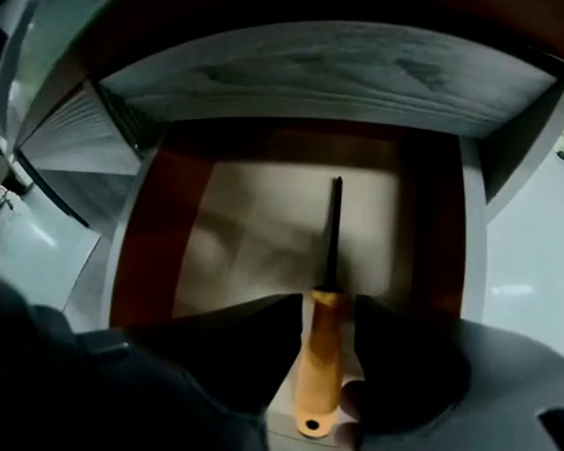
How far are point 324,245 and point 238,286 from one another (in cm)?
6.8

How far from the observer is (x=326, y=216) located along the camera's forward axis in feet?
0.434

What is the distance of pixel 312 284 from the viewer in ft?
0.410

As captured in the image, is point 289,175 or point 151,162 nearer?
point 151,162

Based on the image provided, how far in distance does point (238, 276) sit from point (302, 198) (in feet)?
0.241

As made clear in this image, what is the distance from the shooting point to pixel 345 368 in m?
0.102

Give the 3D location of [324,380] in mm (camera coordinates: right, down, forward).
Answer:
(19, 87, 92)

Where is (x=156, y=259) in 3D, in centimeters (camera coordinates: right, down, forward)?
(-9.2, 2.6, 13.6)

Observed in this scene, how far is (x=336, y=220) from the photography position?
0.411ft

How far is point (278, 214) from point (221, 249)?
5.2cm

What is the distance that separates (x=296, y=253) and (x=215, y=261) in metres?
0.064

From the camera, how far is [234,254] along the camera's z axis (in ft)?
0.483

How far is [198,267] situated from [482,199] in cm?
18.7

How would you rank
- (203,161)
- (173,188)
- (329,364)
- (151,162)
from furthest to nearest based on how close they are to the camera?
(203,161) → (173,188) → (151,162) → (329,364)

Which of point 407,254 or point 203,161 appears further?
point 203,161

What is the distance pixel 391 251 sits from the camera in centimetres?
11.4

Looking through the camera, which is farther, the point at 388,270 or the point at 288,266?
the point at 288,266

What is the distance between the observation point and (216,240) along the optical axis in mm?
154

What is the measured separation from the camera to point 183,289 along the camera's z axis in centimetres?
15.4

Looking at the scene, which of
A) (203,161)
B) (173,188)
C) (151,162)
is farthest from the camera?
(203,161)

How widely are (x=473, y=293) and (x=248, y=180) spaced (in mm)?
160

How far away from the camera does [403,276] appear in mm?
108

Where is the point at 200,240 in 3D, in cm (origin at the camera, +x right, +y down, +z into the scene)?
(-6.7, 1.3, 15.9)
